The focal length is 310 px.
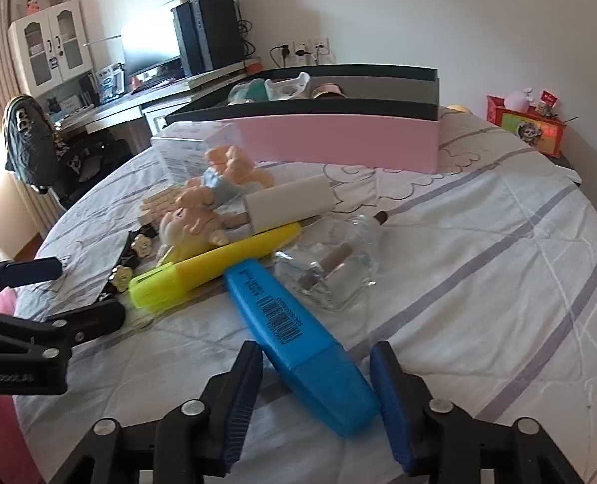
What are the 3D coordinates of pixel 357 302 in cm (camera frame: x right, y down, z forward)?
(2.8, 2.8, 14.1)

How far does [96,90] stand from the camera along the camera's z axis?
6.035 ft

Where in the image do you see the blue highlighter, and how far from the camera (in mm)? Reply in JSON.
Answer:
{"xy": [300, 340], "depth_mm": 111}

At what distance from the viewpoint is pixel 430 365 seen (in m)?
0.108

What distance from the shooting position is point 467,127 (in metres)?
0.310

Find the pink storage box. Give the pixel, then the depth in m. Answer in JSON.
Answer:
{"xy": [340, 141], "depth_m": 0.249}

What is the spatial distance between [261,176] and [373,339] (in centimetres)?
10.9

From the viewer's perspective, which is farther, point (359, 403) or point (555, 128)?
point (555, 128)

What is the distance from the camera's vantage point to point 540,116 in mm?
891

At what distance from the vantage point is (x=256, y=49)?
1.360 m

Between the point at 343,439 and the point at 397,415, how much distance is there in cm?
3.1

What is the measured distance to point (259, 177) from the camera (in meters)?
0.173

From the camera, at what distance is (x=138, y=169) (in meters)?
0.341

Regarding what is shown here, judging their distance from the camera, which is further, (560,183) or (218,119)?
(218,119)

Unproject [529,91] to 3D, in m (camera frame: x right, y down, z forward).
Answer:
(0.927, -0.657, 0.883)

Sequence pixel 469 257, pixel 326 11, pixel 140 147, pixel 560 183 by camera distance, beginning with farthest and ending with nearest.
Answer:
pixel 140 147
pixel 326 11
pixel 560 183
pixel 469 257

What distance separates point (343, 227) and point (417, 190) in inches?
3.22

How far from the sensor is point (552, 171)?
220mm

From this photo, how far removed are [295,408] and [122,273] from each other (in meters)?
0.132
